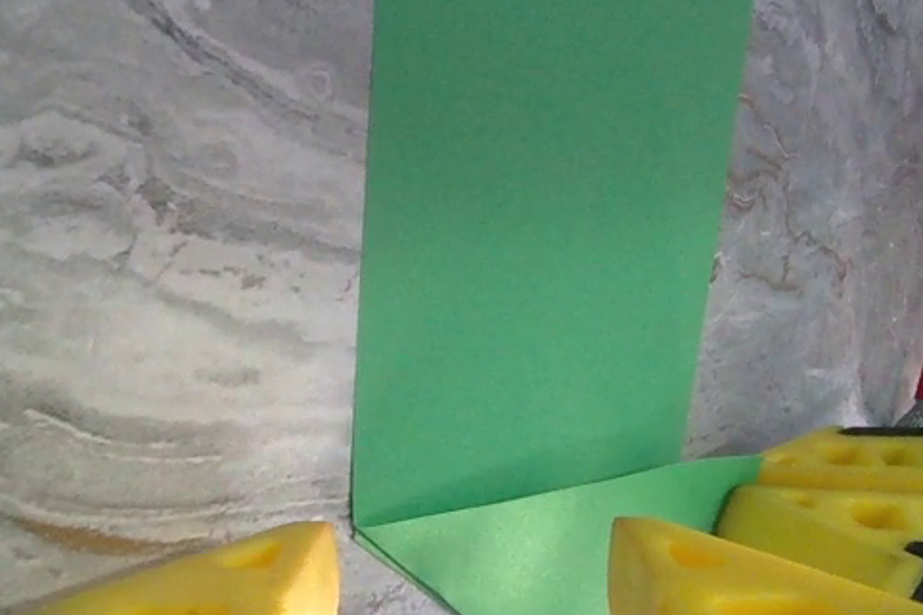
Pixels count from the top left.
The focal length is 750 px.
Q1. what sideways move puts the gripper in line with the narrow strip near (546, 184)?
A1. right by 13 millimeters

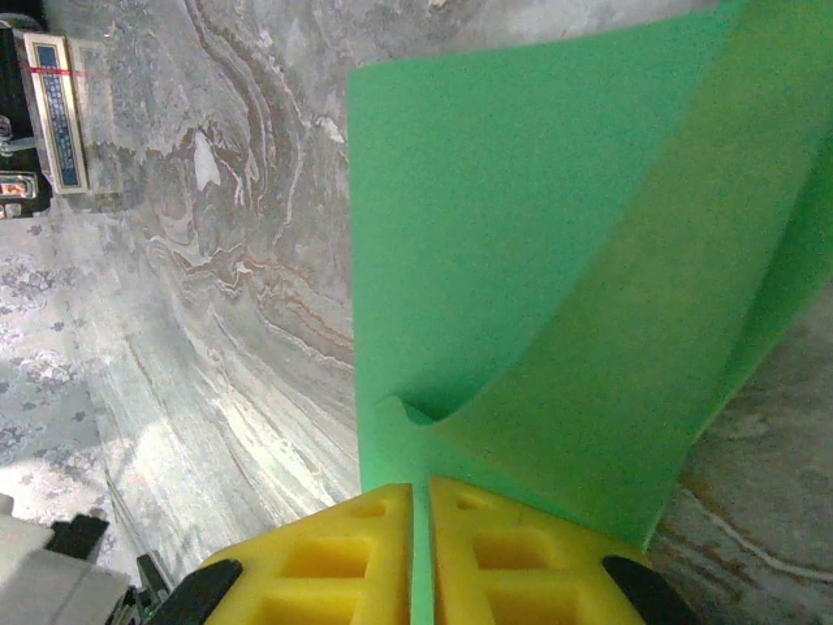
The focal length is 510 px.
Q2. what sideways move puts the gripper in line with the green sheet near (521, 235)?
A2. right by 13 millimeters

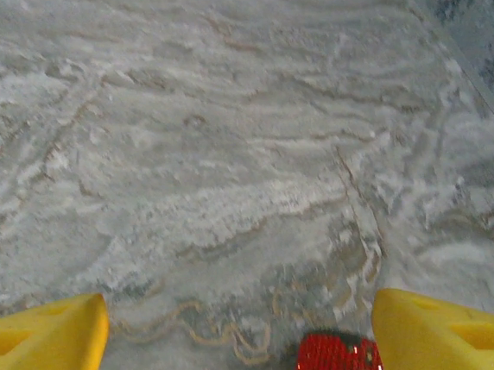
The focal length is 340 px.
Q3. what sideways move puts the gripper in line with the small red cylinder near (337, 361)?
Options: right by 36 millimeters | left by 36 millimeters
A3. right by 36 millimeters

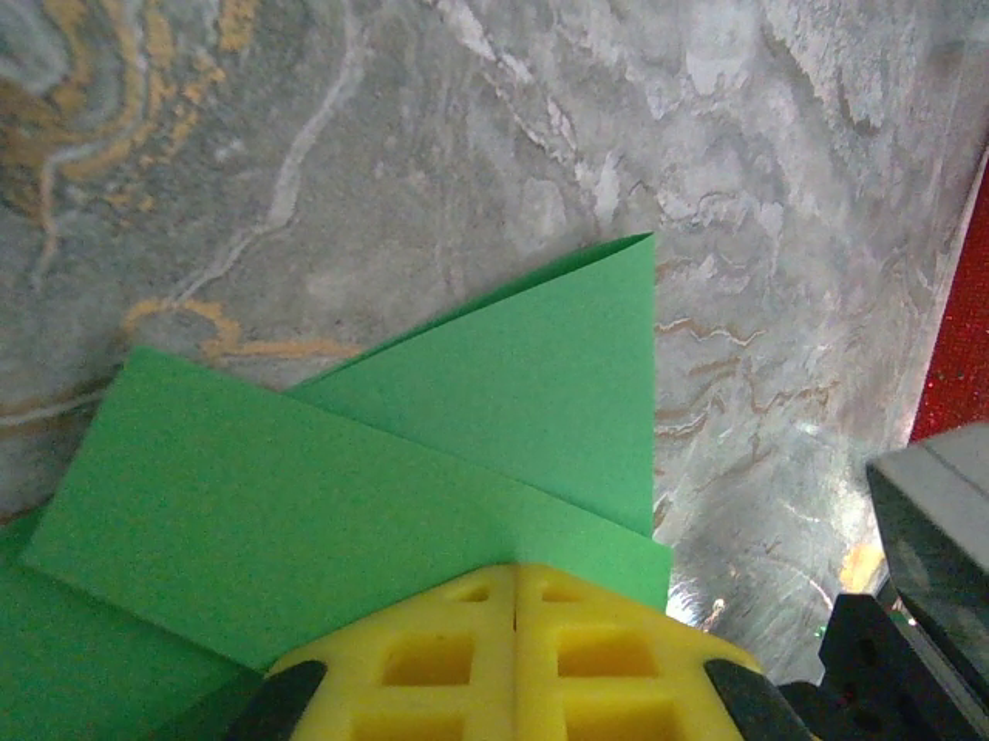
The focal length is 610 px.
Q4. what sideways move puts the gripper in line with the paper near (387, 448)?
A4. left by 14 millimeters

